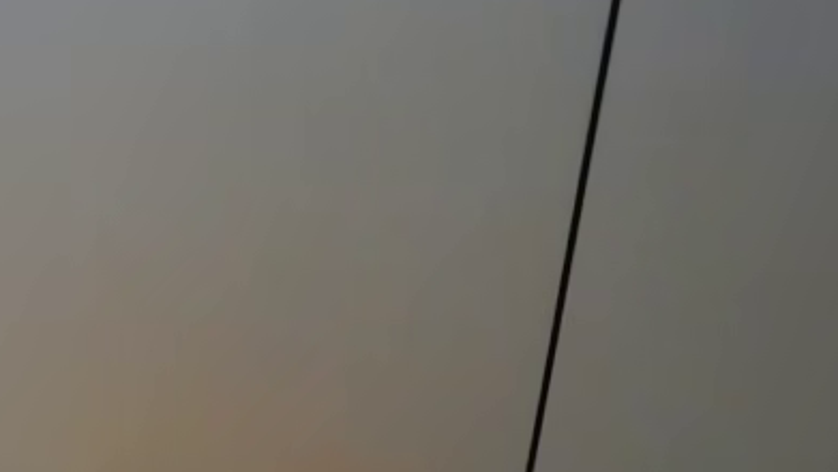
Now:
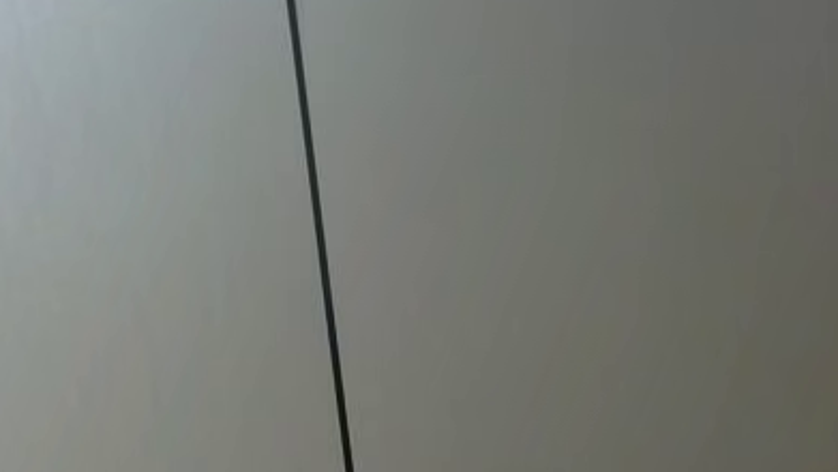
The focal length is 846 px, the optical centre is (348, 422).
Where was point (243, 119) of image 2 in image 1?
out of view
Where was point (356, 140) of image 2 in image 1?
out of view
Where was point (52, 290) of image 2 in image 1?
out of view
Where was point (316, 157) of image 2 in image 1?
out of view
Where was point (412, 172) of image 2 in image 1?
out of view
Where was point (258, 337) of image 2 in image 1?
out of view
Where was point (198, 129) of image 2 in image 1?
out of view
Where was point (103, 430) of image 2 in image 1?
out of view
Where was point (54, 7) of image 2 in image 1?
out of view
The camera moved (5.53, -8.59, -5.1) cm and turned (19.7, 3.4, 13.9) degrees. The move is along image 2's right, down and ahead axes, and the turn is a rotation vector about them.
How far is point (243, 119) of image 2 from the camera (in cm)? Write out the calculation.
In image 1: out of view, so can't triangulate
Estimated depth ~ 41.2 cm
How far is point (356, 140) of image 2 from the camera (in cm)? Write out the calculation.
In image 1: out of view, so can't triangulate
Estimated depth ~ 42.0 cm
